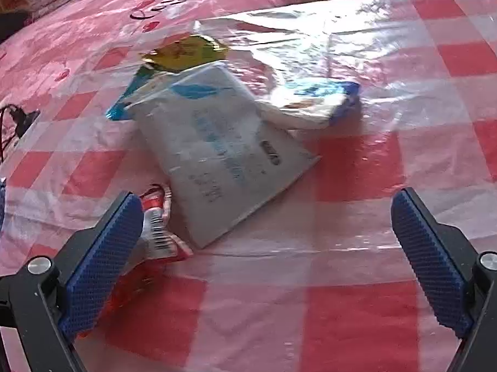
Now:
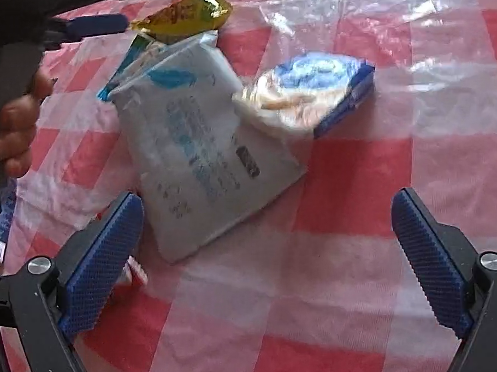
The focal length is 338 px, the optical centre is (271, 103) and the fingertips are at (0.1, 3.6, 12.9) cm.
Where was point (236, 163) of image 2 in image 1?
[261, 154]
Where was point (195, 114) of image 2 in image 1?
[220, 118]
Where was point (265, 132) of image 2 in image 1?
[284, 129]
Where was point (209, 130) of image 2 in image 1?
[234, 129]
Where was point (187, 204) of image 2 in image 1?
[219, 189]
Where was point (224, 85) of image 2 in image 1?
[244, 96]
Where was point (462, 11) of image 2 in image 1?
[421, 46]
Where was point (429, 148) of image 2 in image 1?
[411, 136]
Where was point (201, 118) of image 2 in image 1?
[225, 121]
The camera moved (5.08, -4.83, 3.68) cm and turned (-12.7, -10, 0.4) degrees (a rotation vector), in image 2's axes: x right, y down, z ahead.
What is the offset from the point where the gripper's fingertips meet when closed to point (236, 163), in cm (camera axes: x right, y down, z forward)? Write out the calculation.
Same point in image 1: (261, 154)
Lens distortion: small
Without the rotation = (261, 154) rotated by (12.7, 10, -0.4) degrees = (321, 78)
Shift in x = 321 − 236 = 85 px
Pixels from centre = 321 − 271 = 50 px
Depth = (focal length × move right − pixels from centre × move ahead) ÷ shift = (338 × 5.08 − 50 × 3.68) ÷ 85 = (1717.04 − 184) ÷ 85 = 1533.04 ÷ 85 = 18.0 cm
Right of the camera = (x − centre x) × depth ÷ focal length = (236 − 271) × 18.0 ÷ 338 = -1.9 cm
Down from the camera = (y − centre y) × depth ÷ focal length = (163 − 103) × 18.0 ÷ 338 = 3.2 cm
Offset = (right, down, depth) − fingertips = (-1.9, 3.2, 18.0) − (0.1, 3.6, 12.9) = (-2.0, -0.4, 5.1) cm
Is that point where the fingertips would close? no
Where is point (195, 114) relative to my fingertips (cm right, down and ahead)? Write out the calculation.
Same point in image 1: (220, 118)
Lens distortion: small
Without the rotation = (220, 118) rotated by (12.7, 10, -0.4) degrees = (279, 43)
Shift in x = 279 − 195 = 84 px
Pixels from centre = 279 − 271 = 8 px
Depth = (focal length × move right − pixels from centre × move ahead) ÷ shift = (338 × 5.08 − 8 × 3.68) ÷ 84 = (1717.04 − 29.44) ÷ 84 = 1687.6 ÷ 84 = 20.1 cm
Right of the camera = (x − centre x) × depth ÷ focal length = (195 − 271) × 20.1 ÷ 338 = -4.5 cm
Down from the camera = (y − centre y) × depth ÷ focal length = (114 − 103) × 20.1 ÷ 338 = 0.7 cm
Offset = (right, down, depth) − fingertips = (-4.5, 0.7, 20.1) − (0.1, 3.6, 12.9) = (-4.6, -2.9, 7.2) cm
Is that point where the fingertips would close? no
